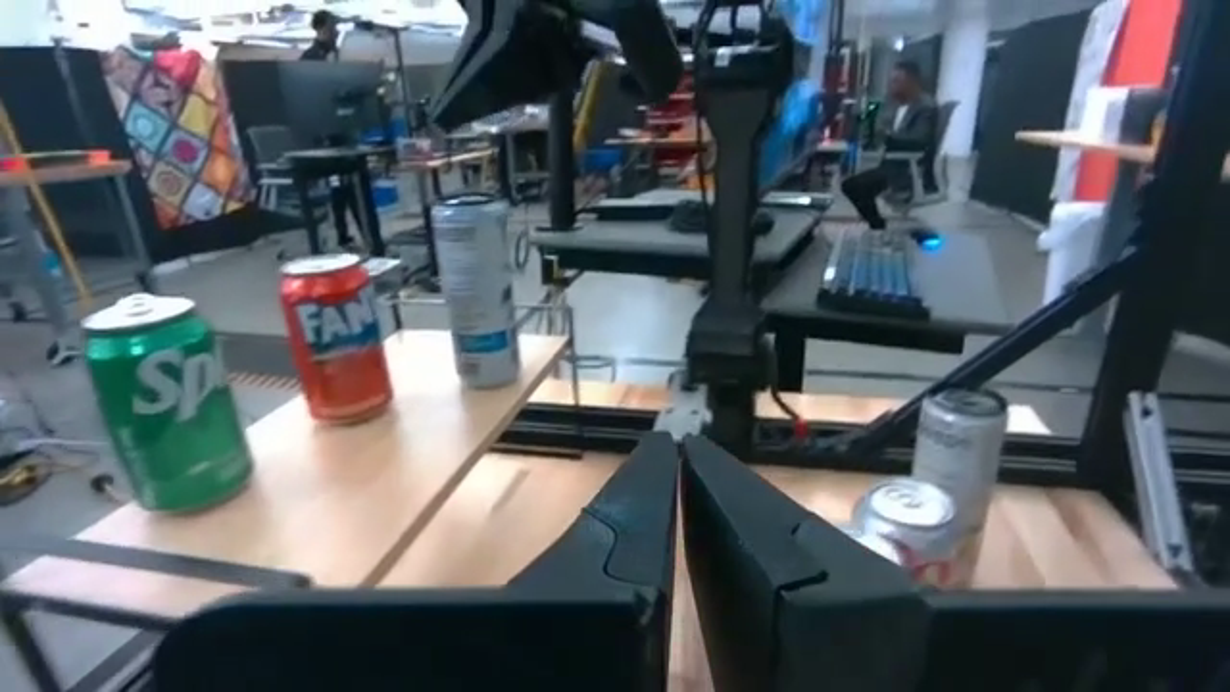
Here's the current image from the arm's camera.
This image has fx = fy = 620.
Prompt: How far is the silver can at pixel (475, 289) from where the picture was taken? Measure in millimetres. A rough figure will do.
Response: 501 mm

Prompt: How far is the red can at pixel (337, 341) from where the picture was taken? Measure in millimetres. A rough figure will do.
Response: 455 mm

Prompt: For the silver can at pixel (475, 289), is its width over 70 mm? True or false?
Response: False

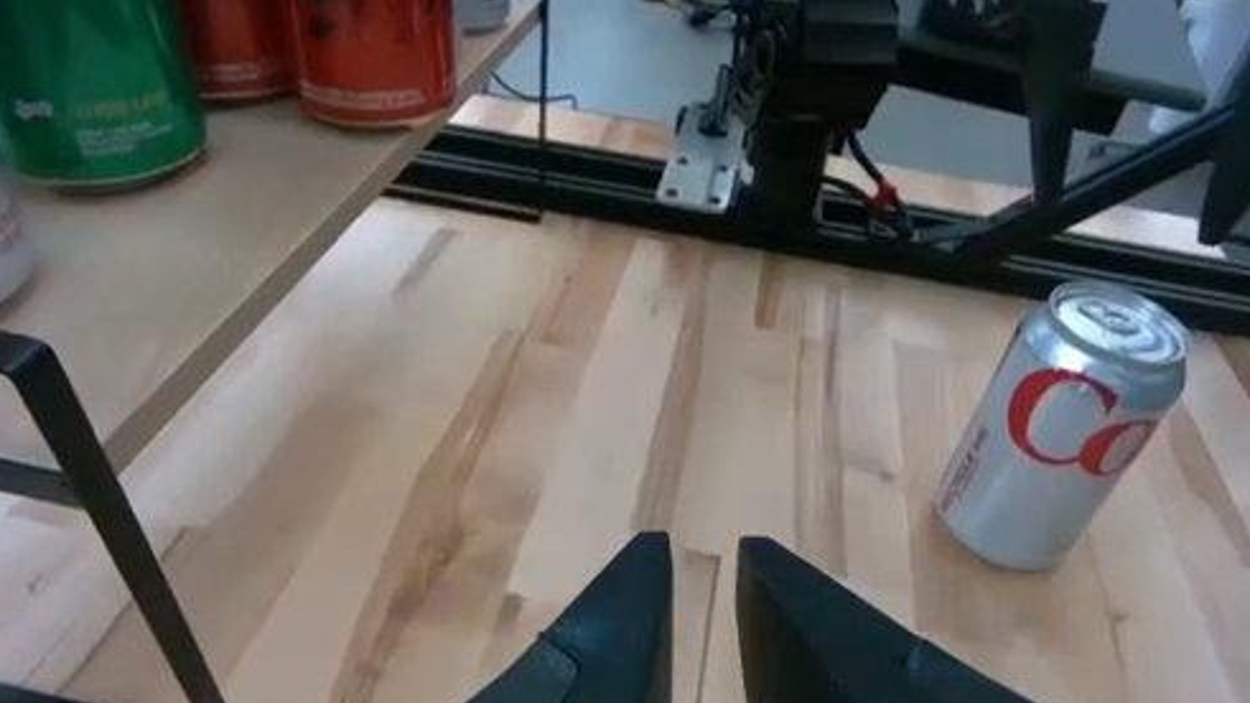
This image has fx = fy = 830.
Prompt: How far is the silver cola can from where the picture was taken? Measure in millimetres. A rough figure will do.
Response: 330 mm

Prompt: For the silver cola can, is its width over 100 mm? True or false?
Response: False

